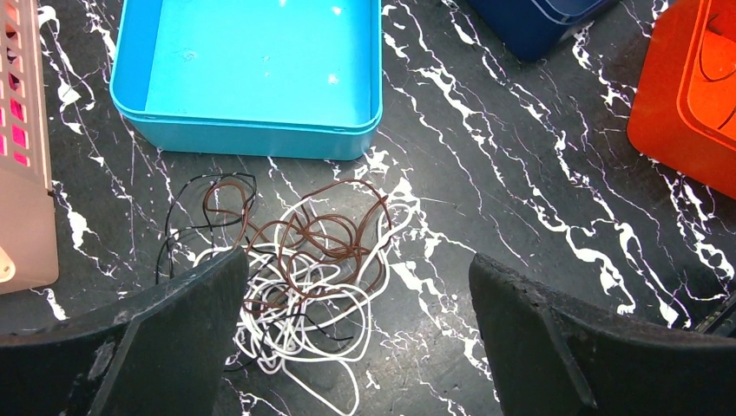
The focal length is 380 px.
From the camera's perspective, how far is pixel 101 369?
0.217ft

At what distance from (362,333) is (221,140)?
17.8 cm

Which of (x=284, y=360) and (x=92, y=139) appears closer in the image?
(x=284, y=360)

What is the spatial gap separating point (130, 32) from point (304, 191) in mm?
167

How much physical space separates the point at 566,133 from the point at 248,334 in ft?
1.08

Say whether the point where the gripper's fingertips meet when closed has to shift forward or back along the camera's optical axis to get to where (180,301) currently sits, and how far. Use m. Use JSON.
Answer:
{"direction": "back", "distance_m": 0.055}

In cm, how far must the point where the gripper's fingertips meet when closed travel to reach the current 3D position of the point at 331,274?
14.6

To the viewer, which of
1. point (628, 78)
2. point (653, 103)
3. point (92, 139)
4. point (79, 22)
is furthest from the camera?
point (628, 78)

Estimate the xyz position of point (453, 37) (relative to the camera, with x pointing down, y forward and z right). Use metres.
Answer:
(-0.168, 0.360, 0.089)

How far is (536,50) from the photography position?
350mm

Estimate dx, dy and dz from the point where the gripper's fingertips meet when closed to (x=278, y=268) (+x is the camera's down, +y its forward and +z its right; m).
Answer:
(0.026, 0.137, -0.061)

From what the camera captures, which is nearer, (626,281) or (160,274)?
(160,274)

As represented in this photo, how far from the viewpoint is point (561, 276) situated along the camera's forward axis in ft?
1.05

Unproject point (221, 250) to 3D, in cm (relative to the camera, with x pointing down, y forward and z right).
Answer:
(2.9, 28.2, -10.5)

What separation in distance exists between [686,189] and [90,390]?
18.48 inches

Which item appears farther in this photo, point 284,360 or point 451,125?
point 451,125

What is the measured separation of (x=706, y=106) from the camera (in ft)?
1.26

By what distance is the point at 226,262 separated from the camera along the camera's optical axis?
12.6 cm

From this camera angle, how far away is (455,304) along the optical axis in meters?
0.30

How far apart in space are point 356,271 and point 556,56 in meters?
0.30

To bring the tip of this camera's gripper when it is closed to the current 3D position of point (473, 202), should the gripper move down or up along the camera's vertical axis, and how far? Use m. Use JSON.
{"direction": "up", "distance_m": 0.026}

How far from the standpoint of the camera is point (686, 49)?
0.33 metres

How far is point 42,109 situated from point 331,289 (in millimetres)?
260

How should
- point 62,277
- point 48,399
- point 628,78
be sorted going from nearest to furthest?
point 48,399
point 62,277
point 628,78

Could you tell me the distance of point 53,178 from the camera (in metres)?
0.28

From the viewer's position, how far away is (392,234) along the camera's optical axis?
30.6cm

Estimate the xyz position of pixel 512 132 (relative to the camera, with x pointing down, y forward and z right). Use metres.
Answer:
(-0.073, 0.345, 0.139)
